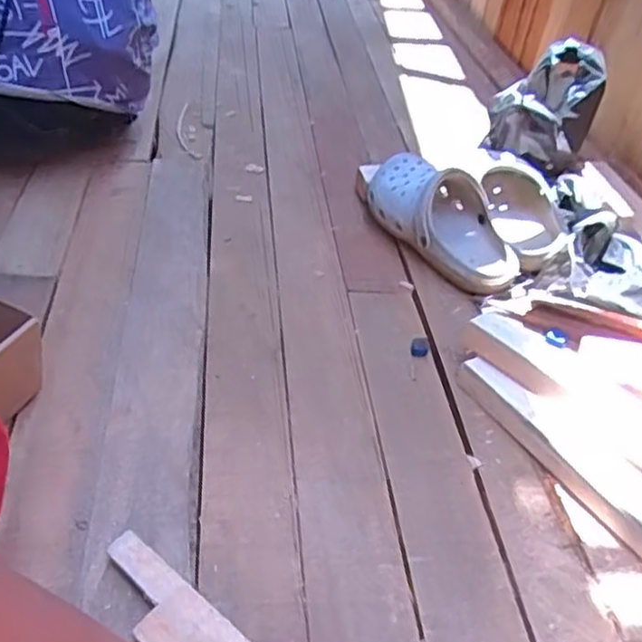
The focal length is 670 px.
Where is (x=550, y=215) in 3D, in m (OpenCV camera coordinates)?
(0.314, -0.145, 0.952)

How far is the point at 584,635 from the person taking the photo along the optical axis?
1.760 feet

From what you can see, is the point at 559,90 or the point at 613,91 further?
the point at 613,91

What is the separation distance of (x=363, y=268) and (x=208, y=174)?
0.344 metres

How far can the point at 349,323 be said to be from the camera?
31.43 inches

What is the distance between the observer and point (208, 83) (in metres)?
1.351

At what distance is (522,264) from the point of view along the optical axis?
0.888 metres

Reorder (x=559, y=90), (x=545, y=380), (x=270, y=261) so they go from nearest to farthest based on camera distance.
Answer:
(x=545, y=380) → (x=270, y=261) → (x=559, y=90)

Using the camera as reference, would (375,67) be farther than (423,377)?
Yes

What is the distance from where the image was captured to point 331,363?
74.2 cm

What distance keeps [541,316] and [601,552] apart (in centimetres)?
32.1

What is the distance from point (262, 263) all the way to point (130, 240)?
0.591 feet

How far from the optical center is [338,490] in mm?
612

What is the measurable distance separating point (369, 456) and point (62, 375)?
32.7 centimetres

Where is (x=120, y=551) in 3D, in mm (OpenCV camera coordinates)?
(-158, 182, 510)

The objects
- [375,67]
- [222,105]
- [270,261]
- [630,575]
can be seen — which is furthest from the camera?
[375,67]

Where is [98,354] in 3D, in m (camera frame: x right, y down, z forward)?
(-0.240, 0.036, 0.703)

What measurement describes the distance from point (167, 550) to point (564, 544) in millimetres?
346

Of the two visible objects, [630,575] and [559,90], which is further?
[559,90]

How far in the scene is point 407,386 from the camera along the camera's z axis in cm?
73.6

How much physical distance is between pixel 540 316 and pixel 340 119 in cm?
62.2

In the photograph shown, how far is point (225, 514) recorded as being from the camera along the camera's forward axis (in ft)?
1.905

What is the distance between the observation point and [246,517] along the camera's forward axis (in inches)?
22.83
